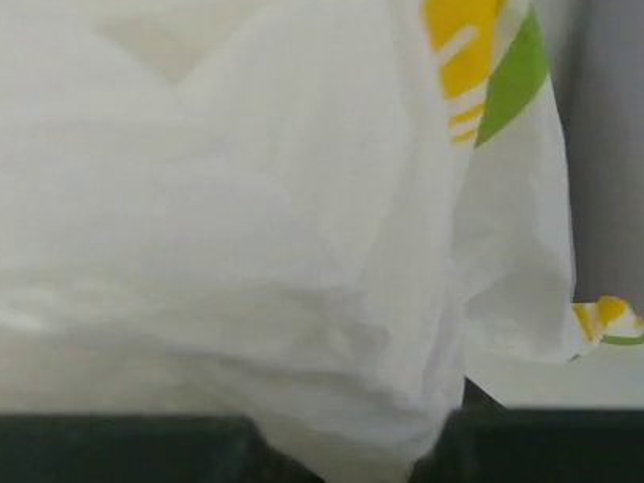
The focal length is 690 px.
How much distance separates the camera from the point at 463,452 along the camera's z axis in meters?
0.033

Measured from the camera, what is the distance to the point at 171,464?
0.032 meters

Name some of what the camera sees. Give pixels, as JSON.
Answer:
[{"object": "plastic bag", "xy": [187, 155]}]

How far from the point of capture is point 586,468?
0.101 feet

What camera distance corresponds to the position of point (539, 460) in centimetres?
3.1

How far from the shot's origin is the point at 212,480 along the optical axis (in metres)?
0.032
